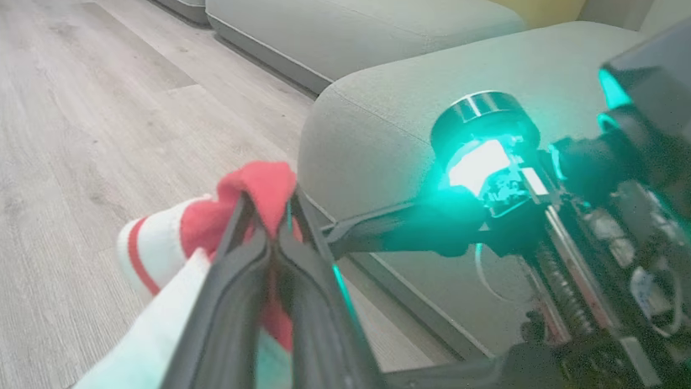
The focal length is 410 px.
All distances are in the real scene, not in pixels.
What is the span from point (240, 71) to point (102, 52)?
590 mm

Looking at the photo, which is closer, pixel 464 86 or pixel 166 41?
pixel 464 86

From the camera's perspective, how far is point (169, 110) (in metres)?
1.215

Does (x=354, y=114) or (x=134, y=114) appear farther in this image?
(x=134, y=114)

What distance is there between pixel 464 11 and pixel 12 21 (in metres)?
1.969

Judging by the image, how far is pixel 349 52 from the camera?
3.900ft

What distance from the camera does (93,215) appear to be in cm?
83.2

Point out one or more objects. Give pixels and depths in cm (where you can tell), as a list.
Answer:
- seat (504, 77): 73.9 cm
- red cloth (261, 183)

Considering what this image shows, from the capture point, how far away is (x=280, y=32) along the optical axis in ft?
4.541

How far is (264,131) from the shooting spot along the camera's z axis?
120.1cm

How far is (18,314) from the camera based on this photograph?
2.094 ft

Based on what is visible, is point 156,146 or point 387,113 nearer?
point 387,113

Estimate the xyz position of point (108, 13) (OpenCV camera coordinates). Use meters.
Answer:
(-1.218, -0.927, 1.860)

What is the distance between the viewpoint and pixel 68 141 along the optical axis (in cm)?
101.4

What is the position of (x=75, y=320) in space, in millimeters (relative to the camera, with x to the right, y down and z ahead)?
(-451, 214, 654)

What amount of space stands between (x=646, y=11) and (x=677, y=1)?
0.100m

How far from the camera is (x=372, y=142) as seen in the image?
652 mm

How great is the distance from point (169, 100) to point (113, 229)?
23.64 inches
